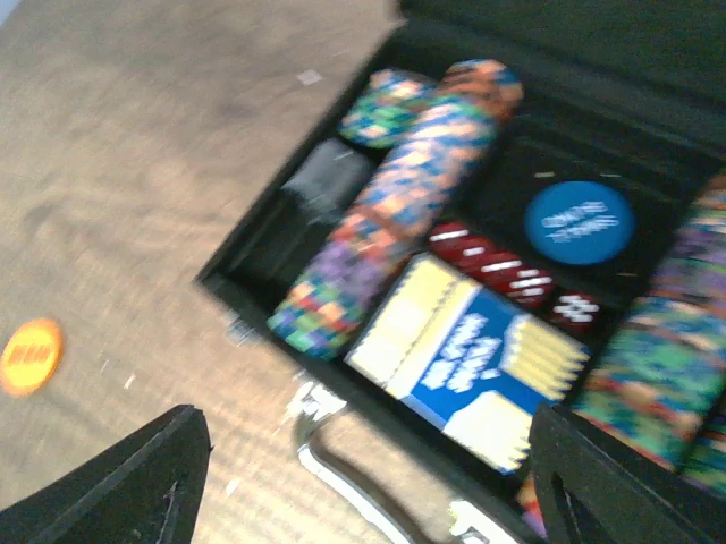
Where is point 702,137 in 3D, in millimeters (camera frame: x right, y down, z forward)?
(159, -63, 204)

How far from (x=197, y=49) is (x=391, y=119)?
0.217 m

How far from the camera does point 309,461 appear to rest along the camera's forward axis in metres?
0.231

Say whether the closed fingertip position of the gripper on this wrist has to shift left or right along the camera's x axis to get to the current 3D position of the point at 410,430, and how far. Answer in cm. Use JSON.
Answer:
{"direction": "right", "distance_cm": 2.1}

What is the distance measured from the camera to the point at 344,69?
0.322 metres

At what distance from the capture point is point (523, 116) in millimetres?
249

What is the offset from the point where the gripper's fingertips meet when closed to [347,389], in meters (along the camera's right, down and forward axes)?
(-0.008, 0.021, 0.115)

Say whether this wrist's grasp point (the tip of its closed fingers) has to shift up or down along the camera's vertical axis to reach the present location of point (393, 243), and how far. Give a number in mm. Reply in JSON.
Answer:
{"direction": "up", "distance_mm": 49}

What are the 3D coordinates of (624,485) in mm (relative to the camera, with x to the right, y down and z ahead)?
(38, 31, 63)

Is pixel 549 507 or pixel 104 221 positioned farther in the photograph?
pixel 104 221

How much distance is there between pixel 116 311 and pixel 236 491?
5.98 inches

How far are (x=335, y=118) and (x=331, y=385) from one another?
0.523ft

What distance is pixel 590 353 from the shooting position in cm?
19.8

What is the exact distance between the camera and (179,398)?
272 millimetres

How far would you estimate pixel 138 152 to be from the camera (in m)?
0.350

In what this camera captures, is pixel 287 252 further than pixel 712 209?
Yes

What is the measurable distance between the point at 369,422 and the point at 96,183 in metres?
0.297

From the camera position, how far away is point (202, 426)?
0.098 meters

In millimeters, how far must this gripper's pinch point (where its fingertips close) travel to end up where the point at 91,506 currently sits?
53

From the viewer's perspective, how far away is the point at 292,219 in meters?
0.277

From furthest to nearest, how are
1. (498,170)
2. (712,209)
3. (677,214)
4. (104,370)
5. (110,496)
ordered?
(104,370) → (498,170) → (677,214) → (712,209) → (110,496)

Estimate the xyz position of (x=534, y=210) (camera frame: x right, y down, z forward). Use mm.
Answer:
(96, -34, 243)

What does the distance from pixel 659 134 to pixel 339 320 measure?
0.179m

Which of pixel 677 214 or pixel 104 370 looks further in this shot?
pixel 104 370

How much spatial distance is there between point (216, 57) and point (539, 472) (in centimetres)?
38.1

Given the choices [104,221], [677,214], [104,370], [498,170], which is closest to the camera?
[677,214]

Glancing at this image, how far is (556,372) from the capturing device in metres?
0.196
